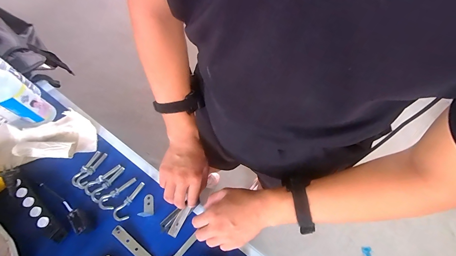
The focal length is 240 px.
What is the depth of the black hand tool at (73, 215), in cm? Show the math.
Edges: (38, 184), (90, 230)
Real span across the view ~ 14.2 cm
Apparent span = sqrt((90 - 38)**2 + (230 - 184)**2) = 69 px
Distance = focal length * real span / apparent span = 240 * 14.2 / 69 = 49.4 cm
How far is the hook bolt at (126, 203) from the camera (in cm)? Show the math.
Edges: (144, 184), (113, 217)
Real span across the view ~ 9.6 cm
Apparent span = sqrt((144 - 113)**2 + (217 - 184)**2) = 45 px
Distance = focal length * real span / apparent span = 240 * 9.6 / 45 = 51.2 cm
